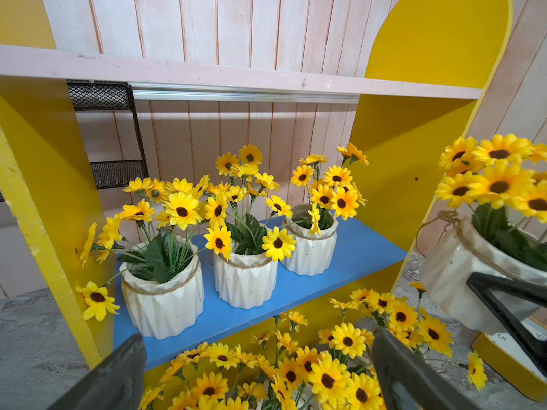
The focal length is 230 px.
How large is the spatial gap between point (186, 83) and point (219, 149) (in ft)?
1.349

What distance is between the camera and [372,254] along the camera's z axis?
17.01 inches

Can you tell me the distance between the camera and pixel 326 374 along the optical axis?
0.221m

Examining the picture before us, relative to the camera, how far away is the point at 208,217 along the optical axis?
255mm

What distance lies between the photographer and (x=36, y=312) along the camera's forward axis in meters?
0.413

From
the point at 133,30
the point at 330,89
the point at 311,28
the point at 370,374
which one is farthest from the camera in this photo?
the point at 311,28

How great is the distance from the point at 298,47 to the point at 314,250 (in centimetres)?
45.0

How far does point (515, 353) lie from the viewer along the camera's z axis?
420 millimetres

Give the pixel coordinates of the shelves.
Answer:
[43, 177]

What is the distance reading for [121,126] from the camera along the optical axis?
1.402ft

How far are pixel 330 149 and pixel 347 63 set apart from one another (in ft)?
0.715

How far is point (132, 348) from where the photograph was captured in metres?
0.075

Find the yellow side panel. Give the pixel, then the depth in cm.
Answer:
(398,170), 43.7 cm

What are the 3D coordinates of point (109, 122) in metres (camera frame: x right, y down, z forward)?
(-0.309, -0.145, 0.417)

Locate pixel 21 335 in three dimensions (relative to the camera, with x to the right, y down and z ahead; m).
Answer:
(-0.450, 0.218, 0.375)

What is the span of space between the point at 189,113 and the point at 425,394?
0.525 meters

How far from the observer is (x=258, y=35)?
0.489 metres

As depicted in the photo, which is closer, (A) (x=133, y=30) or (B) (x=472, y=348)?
(A) (x=133, y=30)

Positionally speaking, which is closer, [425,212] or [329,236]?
[329,236]
